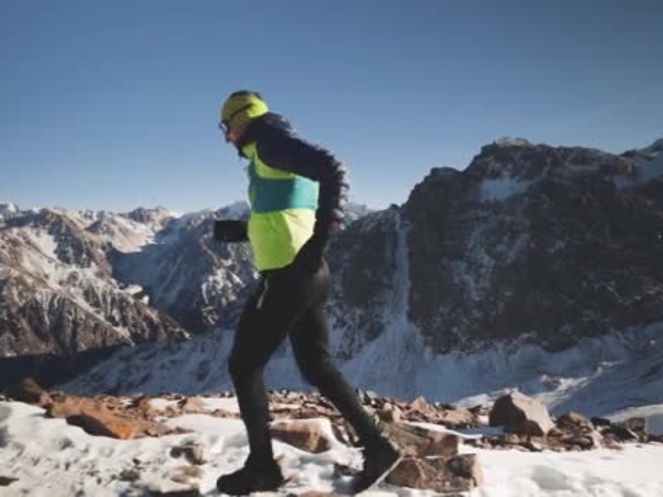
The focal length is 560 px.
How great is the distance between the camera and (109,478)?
4.73 meters

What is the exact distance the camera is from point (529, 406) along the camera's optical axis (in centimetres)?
855

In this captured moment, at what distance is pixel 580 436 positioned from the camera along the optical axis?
749 cm

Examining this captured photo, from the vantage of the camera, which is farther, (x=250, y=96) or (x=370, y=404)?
(x=370, y=404)

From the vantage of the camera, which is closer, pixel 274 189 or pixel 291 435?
pixel 274 189

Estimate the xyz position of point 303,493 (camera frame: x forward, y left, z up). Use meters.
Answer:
(4.47, 0.23, -1.96)

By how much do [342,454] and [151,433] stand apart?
6.77 ft

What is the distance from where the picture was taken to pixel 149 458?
5.15 meters

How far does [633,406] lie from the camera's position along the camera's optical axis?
54.8m

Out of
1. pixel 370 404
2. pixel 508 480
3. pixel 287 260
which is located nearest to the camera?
pixel 287 260

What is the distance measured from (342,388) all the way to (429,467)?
130 cm

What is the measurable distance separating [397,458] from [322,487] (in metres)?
0.79

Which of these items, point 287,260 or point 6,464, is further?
point 6,464

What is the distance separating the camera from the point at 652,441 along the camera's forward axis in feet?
29.1

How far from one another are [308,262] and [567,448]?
490 cm

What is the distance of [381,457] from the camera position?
428 centimetres

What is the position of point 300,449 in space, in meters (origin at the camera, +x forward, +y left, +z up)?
(5.53, 0.31, -1.99)

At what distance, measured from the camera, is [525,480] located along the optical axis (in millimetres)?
5038

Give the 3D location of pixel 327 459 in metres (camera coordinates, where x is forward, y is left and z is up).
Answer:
(5.23, 0.04, -1.98)

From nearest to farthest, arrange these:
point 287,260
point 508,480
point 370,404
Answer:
1. point 287,260
2. point 508,480
3. point 370,404

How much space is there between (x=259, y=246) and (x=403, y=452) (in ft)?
7.39

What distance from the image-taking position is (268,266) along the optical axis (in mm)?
4082

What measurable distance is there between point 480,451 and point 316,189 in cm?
376
